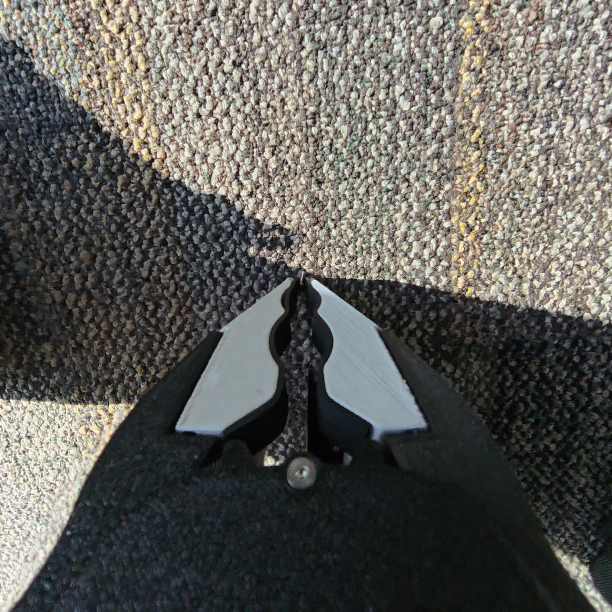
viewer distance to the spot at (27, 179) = 14.2 centimeters
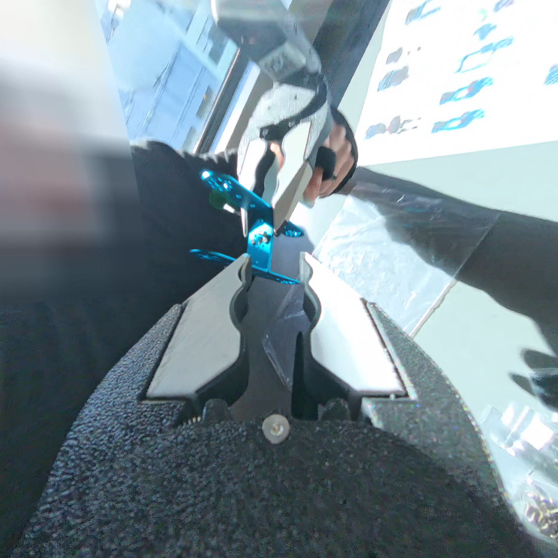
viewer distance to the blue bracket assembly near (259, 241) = 20.4 centimeters
